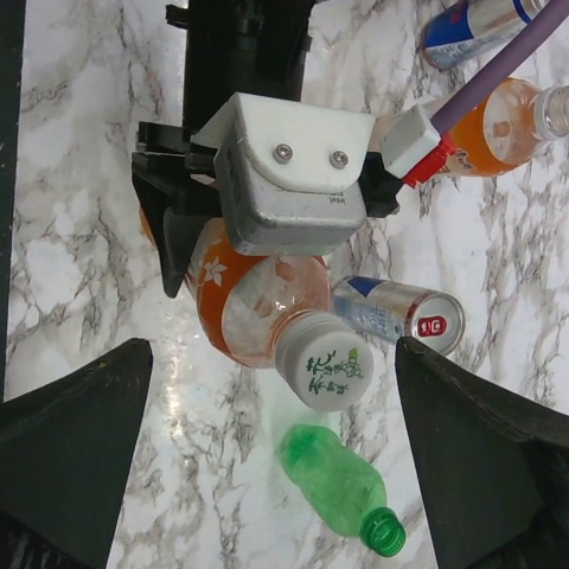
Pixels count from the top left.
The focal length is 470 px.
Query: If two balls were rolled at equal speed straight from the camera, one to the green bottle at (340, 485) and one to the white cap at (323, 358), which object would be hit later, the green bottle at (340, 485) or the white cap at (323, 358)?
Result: the green bottle
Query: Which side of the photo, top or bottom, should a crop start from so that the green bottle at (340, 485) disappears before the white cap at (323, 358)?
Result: bottom
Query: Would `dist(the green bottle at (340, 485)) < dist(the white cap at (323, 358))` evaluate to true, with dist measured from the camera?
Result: no
